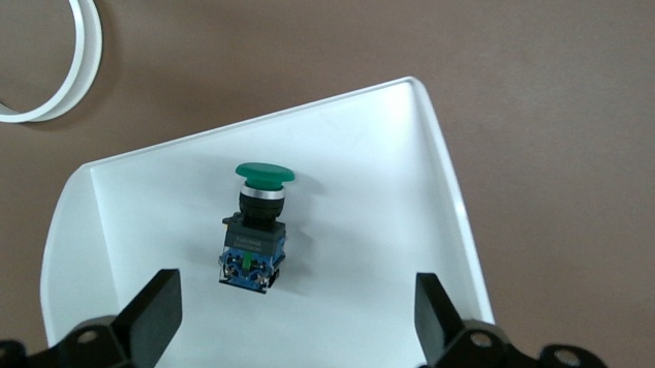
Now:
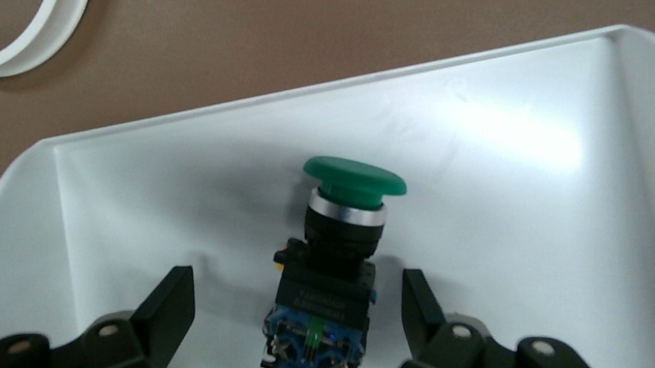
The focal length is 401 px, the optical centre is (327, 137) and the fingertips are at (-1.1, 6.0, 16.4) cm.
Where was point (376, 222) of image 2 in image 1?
[278, 197]
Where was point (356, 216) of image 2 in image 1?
[266, 194]
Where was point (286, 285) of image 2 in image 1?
[229, 236]
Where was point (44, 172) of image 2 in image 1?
[86, 184]
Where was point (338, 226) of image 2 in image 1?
[256, 201]
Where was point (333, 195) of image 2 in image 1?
[252, 184]
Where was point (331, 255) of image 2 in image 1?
[254, 217]
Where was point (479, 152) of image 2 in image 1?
[340, 153]
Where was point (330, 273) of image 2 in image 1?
[253, 227]
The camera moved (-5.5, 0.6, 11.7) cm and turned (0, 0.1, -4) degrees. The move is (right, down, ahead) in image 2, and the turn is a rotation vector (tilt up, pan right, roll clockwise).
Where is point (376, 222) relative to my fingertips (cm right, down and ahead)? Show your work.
Same point in image 1: (278, 197)
Lens distortion: small
Corrected for the turn = (278, 197) rotated by (0, -0.1, 4) degrees = (273, 193)
Disparity in x = 273 - 376 = -103 px
Pixels from centre = 273 - 327 = -54 px
Depth = (focal length · move right - pixels from centre · move ahead) / disparity = (401 · (-5.5) - (-54) · 11.7) / (-103) = (-2205.5 - (-631.8)) / (-103) = -1573.7 / (-103) = 15.3 cm
Right of the camera = (x - centre x) · depth / focal length = (376 - 327) · 15.3 / 401 = 1.9 cm
Down from the camera = (y - centre y) · depth / focal length = (222 - 137) · 15.3 / 401 = 3.2 cm
From the fingertips = (right, down, depth) - fingertips = (1.9, 3.2, 15.3) - (-1.1, 6.0, 16.4) = (3.0, -2.8, -1.1) cm
Between the fingers? no
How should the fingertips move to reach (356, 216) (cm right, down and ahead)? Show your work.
Same point in image 1: (266, 194)
Lens distortion: small
Corrected for the turn = (266, 194) rotated by (0, -0.1, 4) degrees = (261, 190)
Disparity in x = 261 - 356 = -95 px
Pixels from centre = 261 - 327 = -66 px
Depth = (focal length · move right - pixels from centre · move ahead) / disparity = (401 · (-5.5) - (-66) · 11.7) / (-95) = (-2205.5 - (-772.2)) / (-95) = -1433.3 / (-95) = 15.1 cm
Right of the camera = (x - centre x) · depth / focal length = (356 - 327) · 15.1 / 401 = 1.1 cm
Down from the camera = (y - centre y) · depth / focal length = (216 - 137) · 15.1 / 401 = 3.0 cm
From the fingertips = (right, down, depth) - fingertips = (1.1, 3.0, 15.1) - (-1.1, 6.0, 16.4) = (2.2, -3.0, -1.3) cm
Between the fingers? no
